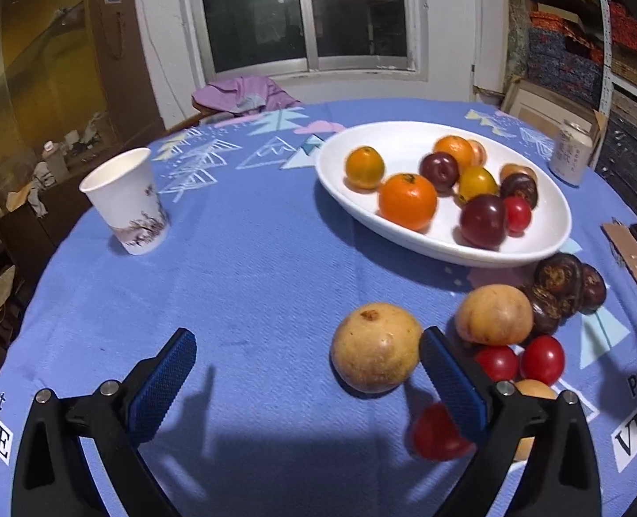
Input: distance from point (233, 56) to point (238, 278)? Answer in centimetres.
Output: 143.3
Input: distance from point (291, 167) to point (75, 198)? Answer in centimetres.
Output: 101.8
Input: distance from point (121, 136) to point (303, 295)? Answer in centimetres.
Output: 111.2
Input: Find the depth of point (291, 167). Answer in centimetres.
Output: 30.6
